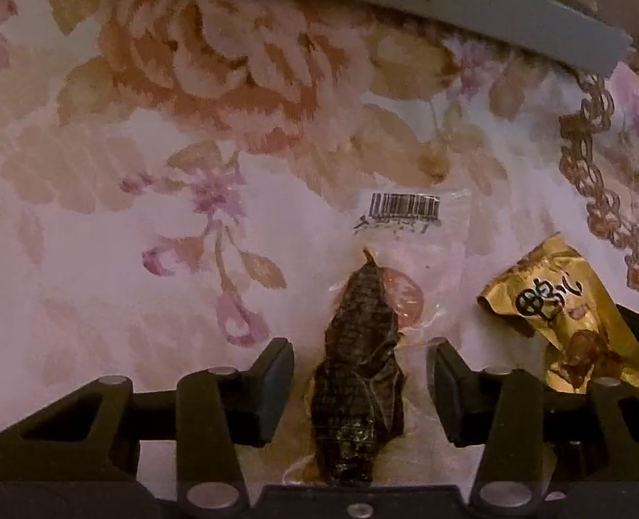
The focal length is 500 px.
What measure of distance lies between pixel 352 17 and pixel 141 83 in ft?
0.381

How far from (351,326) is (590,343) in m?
0.109

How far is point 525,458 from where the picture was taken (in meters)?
0.068

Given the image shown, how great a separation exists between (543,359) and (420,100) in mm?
162

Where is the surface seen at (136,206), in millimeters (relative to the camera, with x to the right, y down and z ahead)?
(-74, -21, 193)

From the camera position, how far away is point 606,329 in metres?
0.187

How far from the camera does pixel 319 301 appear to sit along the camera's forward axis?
0.196 meters

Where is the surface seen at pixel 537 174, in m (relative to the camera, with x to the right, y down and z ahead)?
(0.144, -0.055, 0.305)

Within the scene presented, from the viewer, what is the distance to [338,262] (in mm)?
210

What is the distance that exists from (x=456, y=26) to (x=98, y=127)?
0.672 ft

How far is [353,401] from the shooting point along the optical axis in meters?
0.136

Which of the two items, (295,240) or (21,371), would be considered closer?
(21,371)

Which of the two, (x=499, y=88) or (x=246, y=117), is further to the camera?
(x=499, y=88)

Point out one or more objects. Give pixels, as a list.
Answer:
- clear wrapper (358,373)

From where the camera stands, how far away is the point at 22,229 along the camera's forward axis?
16.6 cm

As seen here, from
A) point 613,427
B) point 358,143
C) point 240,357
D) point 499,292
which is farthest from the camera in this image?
point 358,143

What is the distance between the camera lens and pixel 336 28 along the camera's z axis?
24.6 cm

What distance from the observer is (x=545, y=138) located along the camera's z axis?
0.326m
